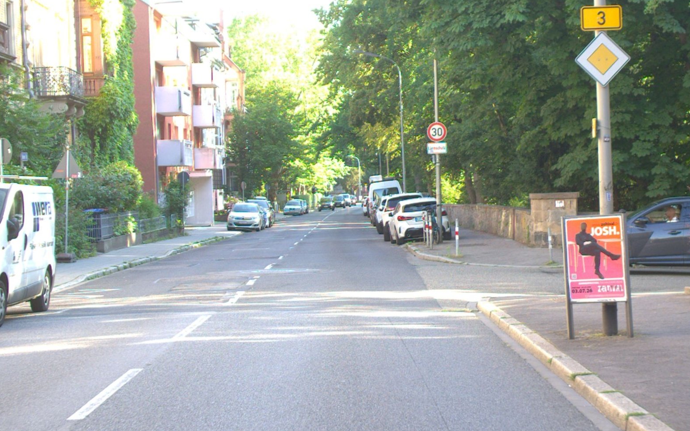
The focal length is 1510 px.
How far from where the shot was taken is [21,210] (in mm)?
20261

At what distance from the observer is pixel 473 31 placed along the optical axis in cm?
3915

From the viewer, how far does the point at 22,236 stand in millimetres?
20126

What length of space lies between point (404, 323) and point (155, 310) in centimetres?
427

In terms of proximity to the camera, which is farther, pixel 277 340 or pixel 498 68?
pixel 498 68

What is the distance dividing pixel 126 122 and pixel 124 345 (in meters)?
45.1

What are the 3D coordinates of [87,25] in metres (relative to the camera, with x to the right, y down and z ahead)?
(-9.71, -7.11, 56.97)

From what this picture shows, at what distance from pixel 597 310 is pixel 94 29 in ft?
135

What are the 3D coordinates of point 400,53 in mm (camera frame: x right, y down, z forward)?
(2759, -8060, 75385)

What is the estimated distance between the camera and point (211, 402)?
37.8 feet

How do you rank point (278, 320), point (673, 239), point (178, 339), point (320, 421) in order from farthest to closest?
point (673, 239)
point (278, 320)
point (178, 339)
point (320, 421)

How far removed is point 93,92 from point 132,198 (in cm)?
404

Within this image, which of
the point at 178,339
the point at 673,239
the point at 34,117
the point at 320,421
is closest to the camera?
the point at 320,421

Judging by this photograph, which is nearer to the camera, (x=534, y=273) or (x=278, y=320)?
(x=278, y=320)

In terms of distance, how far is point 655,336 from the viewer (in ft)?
51.2

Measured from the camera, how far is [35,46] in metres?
48.0

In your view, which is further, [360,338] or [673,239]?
[673,239]

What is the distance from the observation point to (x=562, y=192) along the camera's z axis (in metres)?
48.7

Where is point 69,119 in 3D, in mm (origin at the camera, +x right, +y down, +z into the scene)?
(-7672, -2657, 42045)

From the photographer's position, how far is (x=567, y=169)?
48.9 metres

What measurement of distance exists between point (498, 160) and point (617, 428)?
54.6 metres

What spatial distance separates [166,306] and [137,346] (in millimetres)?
6625

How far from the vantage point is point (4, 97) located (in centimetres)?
3953
